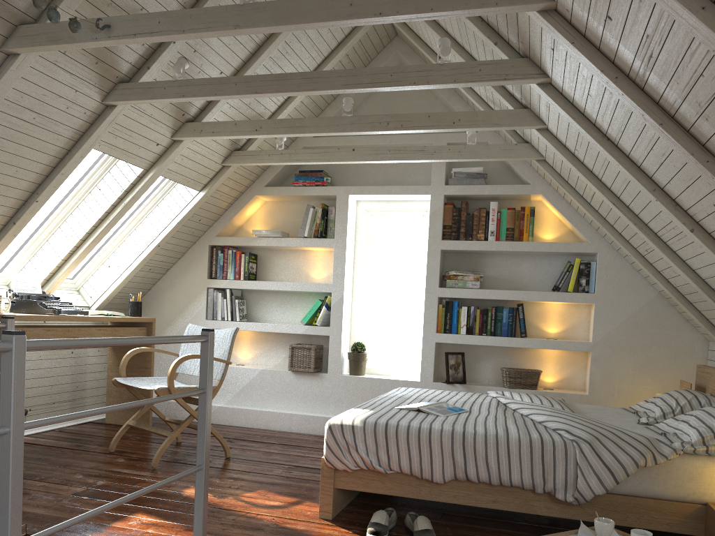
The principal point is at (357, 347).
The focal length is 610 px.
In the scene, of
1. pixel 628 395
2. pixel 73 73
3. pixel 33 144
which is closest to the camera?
pixel 73 73

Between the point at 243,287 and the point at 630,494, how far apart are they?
3239 mm

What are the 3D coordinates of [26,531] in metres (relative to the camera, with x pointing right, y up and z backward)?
(-1.27, -0.71, -2.36)

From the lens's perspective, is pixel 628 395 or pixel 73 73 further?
pixel 628 395

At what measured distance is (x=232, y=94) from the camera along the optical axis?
2824 mm

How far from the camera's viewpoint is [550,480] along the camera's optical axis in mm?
2349

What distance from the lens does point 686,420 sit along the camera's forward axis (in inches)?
104

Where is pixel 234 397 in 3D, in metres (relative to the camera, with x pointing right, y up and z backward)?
(-0.96, -0.39, -4.80)

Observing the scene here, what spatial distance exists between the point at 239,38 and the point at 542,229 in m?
2.34

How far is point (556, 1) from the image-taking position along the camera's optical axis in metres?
1.86

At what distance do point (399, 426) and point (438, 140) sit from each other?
2.52 meters

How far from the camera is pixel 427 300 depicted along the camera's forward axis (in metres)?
4.35

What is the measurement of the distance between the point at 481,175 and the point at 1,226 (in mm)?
2964

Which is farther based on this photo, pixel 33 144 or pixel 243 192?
pixel 243 192

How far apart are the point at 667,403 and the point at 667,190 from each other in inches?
47.2

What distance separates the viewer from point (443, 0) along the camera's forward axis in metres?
1.96

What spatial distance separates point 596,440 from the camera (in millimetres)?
2334

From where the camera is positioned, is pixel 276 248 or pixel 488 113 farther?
pixel 276 248

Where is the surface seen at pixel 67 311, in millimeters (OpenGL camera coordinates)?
(-1703, 212, -3604)

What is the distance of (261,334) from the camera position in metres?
4.93

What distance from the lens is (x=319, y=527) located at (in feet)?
8.45

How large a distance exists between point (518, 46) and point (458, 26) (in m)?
0.61

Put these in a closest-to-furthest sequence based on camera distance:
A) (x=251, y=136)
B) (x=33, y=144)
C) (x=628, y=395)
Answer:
(x=33, y=144), (x=251, y=136), (x=628, y=395)
